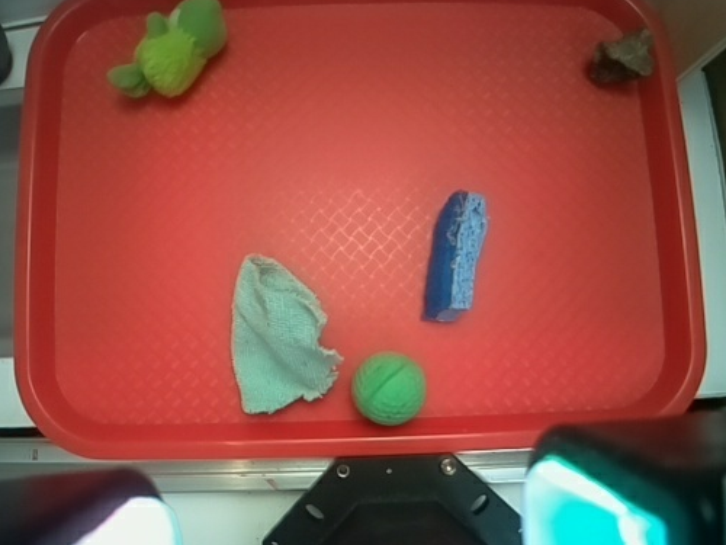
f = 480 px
Q: Would pushing the blue sponge to the right, as seen from the camera, move it toward the green animal?
A: No.
Q: If a detector's box for the blue sponge landed squarely on the green animal, is the box displaced to the left or right of where it belongs?
A: Left.
Q: Were the photo printed and hung upside down on a wall, which of the teal dimpled ball or the blue sponge would be seen nearer the ceiling?
A: The teal dimpled ball.
